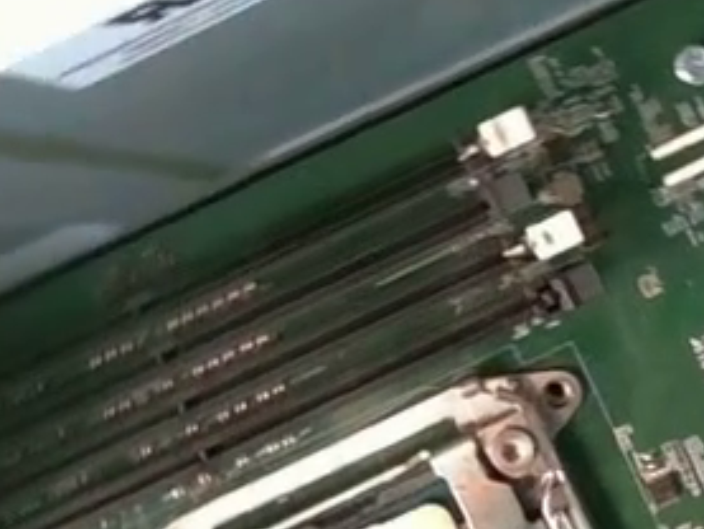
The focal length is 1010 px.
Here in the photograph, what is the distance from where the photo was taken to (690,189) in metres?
0.19

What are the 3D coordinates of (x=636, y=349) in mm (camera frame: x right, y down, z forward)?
(56, 17, 195)

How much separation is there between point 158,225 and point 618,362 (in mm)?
95

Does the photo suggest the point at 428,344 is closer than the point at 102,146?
No

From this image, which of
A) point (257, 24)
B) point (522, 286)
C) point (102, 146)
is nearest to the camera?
point (257, 24)

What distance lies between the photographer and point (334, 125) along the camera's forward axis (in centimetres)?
19.7

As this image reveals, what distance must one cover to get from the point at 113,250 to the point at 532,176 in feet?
0.28

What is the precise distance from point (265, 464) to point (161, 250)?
47 millimetres

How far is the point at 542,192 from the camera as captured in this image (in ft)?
0.64

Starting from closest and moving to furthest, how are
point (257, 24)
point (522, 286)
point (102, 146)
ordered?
point (257, 24) → point (102, 146) → point (522, 286)

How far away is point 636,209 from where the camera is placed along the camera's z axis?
0.19m

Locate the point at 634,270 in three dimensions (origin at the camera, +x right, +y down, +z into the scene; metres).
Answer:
(0.056, 0.001, 0.194)

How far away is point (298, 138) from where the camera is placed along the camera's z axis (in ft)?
0.64

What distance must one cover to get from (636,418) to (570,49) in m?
0.07

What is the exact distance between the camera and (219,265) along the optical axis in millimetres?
205

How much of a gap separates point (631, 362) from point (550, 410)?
19mm

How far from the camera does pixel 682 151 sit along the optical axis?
192mm

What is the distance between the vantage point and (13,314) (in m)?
0.21

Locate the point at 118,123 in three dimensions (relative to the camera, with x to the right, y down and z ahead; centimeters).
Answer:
(-2.8, -1.7, 12.5)

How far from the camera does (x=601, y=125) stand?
0.19 m

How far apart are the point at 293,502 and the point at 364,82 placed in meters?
0.09

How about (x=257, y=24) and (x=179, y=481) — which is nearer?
(x=257, y=24)
